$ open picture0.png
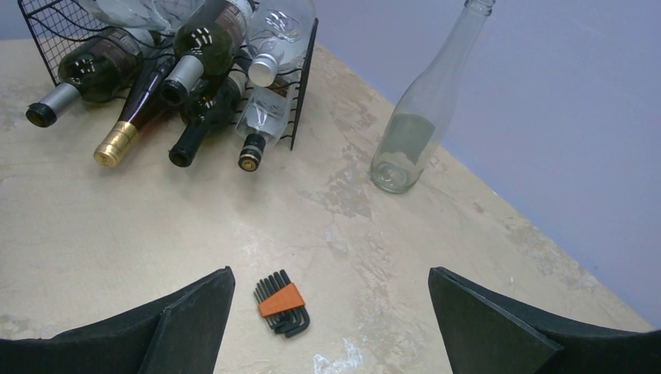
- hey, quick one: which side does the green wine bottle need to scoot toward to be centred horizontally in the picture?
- Right.
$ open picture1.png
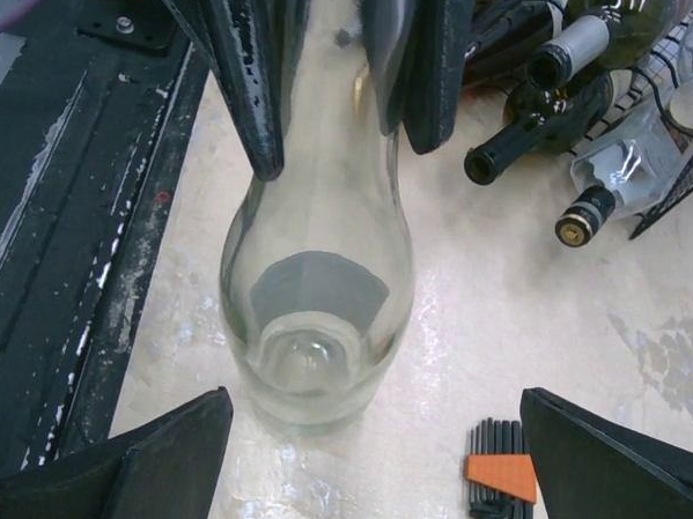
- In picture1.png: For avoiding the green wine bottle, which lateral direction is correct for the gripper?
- Left.
